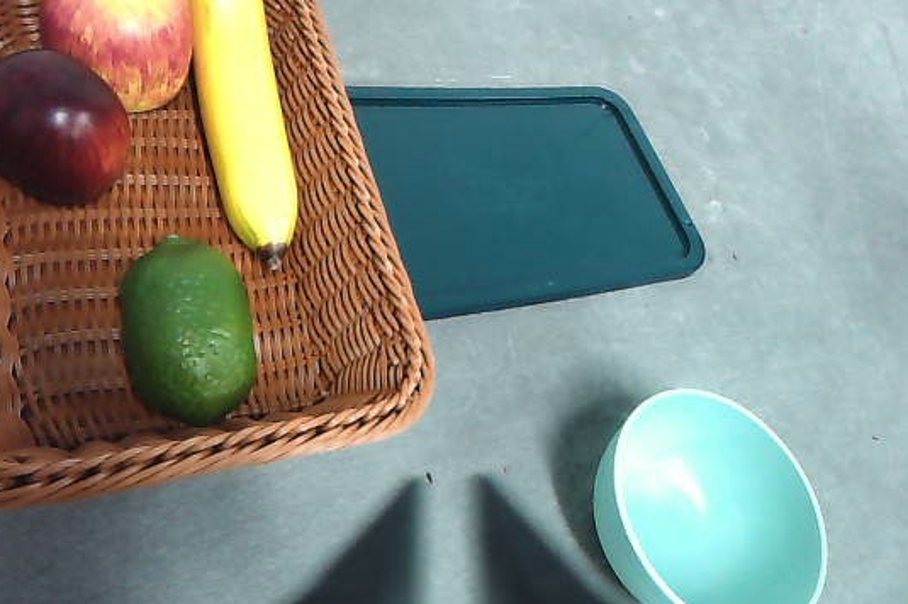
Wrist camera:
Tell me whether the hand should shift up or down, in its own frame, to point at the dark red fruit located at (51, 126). up
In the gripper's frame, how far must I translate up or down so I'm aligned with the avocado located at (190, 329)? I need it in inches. down 1.7 in
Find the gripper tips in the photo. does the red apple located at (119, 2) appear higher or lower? higher
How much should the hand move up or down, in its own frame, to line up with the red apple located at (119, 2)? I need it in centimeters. up 8.0 cm
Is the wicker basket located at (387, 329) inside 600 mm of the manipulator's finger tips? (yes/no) yes
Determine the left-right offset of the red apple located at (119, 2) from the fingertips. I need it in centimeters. left 15.1 cm
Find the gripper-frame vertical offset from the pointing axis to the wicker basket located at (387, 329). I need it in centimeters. down 5.9 cm
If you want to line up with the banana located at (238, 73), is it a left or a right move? left
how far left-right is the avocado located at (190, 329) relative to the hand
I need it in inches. left 4.1 in
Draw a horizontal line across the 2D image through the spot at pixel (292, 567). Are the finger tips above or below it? above
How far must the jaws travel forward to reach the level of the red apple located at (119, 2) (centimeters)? about 27.3 cm
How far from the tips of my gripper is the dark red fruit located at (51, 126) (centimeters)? about 28.3 cm
